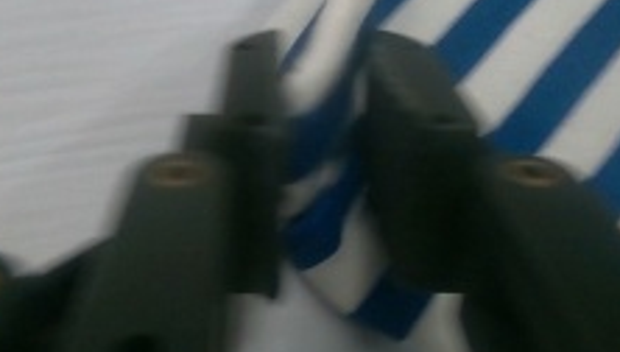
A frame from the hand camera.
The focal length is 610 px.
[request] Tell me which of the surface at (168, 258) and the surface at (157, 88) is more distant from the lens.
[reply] Comparing the surface at (157, 88) and the surface at (168, 258), the more distant object is the surface at (157, 88).
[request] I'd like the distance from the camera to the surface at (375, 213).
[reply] Along the camera's viewing axis, the surface at (375, 213) is 9.3 cm out.
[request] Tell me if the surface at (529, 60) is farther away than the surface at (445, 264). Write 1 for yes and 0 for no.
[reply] 1
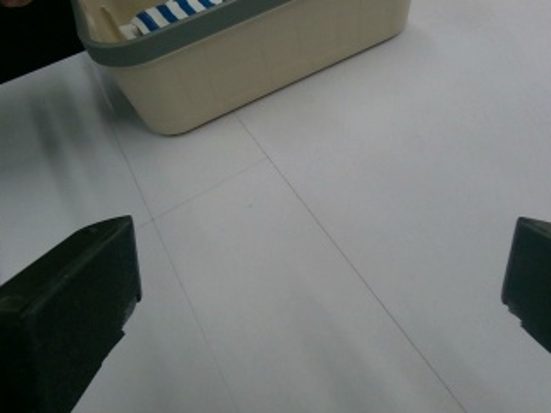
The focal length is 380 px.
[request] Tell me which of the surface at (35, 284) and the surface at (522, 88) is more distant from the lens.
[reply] Comparing the surface at (522, 88) and the surface at (35, 284), the more distant object is the surface at (522, 88).
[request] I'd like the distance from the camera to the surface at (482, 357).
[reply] Along the camera's viewing axis, the surface at (482, 357) is 18.0 cm out.
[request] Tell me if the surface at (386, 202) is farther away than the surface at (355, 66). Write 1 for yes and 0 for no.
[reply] 0
